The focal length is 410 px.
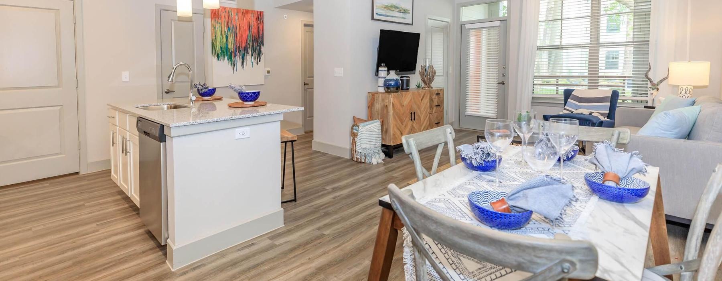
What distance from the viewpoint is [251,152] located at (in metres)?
2.78

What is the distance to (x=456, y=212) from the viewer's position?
1.20m

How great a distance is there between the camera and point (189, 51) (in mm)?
5523

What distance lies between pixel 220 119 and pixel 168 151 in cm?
36

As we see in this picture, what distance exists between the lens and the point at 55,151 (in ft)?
14.3

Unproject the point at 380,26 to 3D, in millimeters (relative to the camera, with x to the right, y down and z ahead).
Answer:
(268, -1569, 5598)

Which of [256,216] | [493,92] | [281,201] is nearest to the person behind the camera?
[256,216]

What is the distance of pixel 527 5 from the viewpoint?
641 cm

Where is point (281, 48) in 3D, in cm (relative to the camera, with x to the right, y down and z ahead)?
(-131, -152, 671)

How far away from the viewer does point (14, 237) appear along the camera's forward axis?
2.81 meters

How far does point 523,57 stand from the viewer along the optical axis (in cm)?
654

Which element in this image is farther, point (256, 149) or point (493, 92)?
point (493, 92)

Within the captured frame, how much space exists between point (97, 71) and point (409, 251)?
15.3 ft

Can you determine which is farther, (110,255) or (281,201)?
(281,201)

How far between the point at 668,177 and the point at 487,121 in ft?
6.31

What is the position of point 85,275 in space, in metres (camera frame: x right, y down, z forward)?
(-1.56, 0.76, 2.29)

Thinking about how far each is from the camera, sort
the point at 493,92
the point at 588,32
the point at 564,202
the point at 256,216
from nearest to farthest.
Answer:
1. the point at 564,202
2. the point at 256,216
3. the point at 588,32
4. the point at 493,92

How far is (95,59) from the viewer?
4.55m

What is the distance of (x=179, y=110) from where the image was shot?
3.00 meters

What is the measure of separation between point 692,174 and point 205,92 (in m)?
3.88

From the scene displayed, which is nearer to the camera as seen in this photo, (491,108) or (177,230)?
(177,230)

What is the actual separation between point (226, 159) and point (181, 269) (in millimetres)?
706

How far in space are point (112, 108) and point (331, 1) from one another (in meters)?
2.91
